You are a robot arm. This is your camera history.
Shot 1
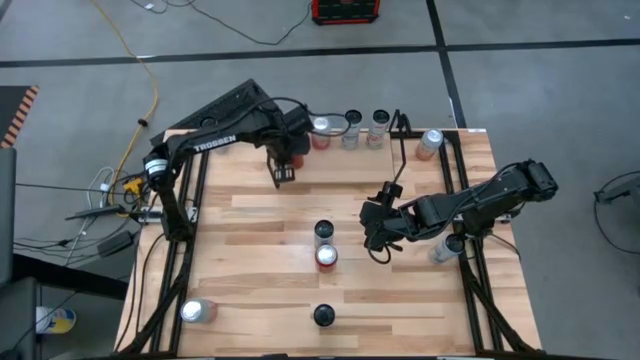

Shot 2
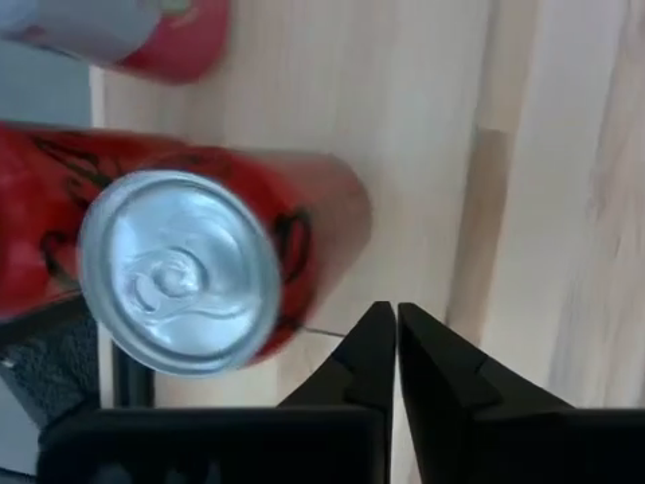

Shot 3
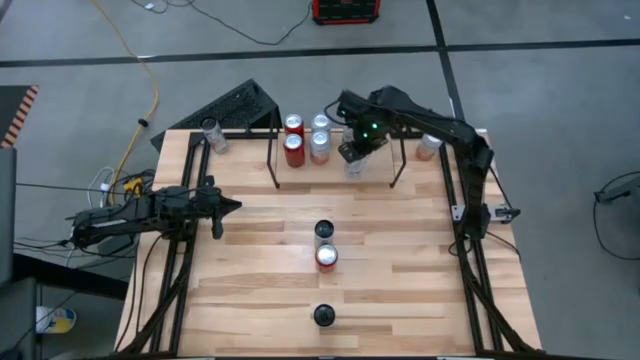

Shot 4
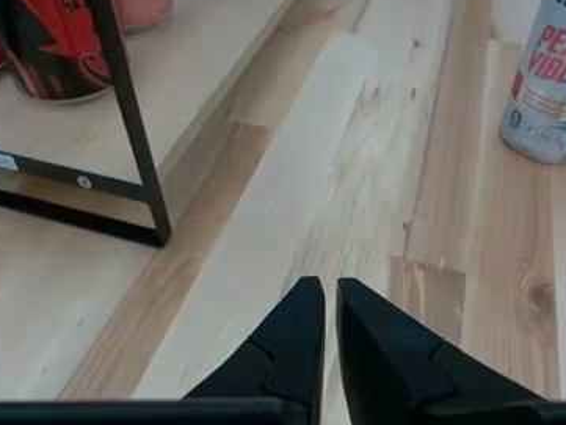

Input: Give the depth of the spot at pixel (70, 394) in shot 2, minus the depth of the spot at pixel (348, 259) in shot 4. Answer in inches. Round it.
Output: 18 inches
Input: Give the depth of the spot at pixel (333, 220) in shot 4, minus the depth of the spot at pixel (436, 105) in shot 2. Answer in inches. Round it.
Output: 3 inches
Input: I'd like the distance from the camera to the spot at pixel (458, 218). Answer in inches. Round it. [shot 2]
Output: 8 inches
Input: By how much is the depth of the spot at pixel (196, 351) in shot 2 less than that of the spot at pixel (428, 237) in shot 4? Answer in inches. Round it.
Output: 6 inches
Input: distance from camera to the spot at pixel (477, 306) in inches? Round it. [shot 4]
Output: 10 inches
